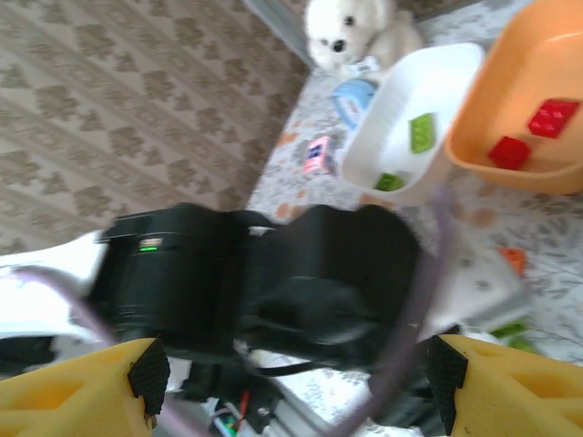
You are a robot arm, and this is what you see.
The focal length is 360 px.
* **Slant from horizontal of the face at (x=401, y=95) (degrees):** 79
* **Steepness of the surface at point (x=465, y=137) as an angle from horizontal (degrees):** 79
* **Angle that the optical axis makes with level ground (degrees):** 36
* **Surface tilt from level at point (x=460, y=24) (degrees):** 0
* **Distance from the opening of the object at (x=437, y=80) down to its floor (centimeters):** 6.2
